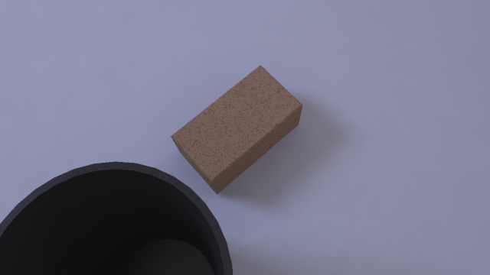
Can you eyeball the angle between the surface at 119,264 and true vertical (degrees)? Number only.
9
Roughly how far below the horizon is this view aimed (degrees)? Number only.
69
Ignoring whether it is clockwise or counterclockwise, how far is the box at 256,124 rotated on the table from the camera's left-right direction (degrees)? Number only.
41
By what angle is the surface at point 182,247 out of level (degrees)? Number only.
0
